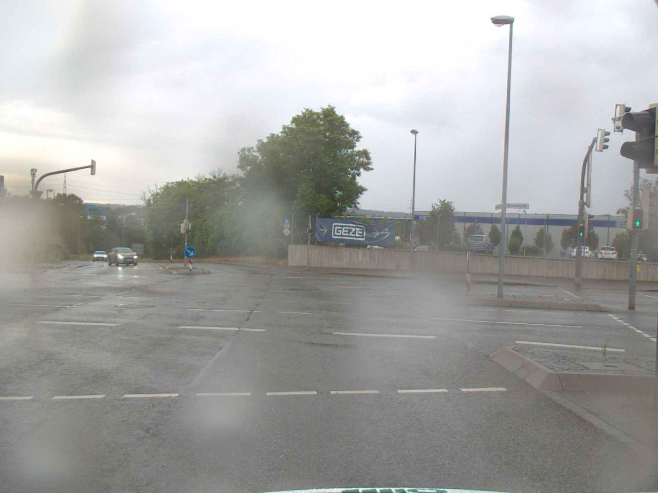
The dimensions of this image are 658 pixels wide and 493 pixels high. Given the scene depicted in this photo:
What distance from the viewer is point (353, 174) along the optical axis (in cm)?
5132

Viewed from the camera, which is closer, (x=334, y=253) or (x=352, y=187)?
(x=334, y=253)

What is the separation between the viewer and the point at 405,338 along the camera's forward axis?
11048mm

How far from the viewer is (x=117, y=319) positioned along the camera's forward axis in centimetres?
1389

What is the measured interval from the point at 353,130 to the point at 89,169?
19.0 metres

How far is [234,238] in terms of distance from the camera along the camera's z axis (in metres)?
73.1

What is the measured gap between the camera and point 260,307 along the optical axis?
1677cm

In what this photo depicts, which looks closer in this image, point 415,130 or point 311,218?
point 415,130

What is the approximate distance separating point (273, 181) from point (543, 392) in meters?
45.4

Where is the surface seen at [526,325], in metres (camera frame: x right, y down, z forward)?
(4.00, 1.53, 13.29)

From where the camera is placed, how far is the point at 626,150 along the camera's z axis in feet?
20.6

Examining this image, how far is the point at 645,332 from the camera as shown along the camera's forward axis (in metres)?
12.8

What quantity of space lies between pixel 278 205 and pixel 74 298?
32855 millimetres

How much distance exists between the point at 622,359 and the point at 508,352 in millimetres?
1449

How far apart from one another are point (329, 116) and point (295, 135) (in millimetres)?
2879

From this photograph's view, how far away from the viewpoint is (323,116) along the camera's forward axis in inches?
1948

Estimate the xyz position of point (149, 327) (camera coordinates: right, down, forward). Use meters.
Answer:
(-3.34, 1.43, 12.52)

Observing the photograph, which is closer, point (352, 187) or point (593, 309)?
point (593, 309)

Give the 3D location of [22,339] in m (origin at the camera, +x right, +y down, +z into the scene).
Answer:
(-4.91, 1.43, 10.91)

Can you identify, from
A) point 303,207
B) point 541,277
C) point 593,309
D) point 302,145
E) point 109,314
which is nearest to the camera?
point 109,314

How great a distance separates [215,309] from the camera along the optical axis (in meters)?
16.0

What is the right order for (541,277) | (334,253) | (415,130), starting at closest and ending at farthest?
(541,277), (415,130), (334,253)

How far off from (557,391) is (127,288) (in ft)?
64.5
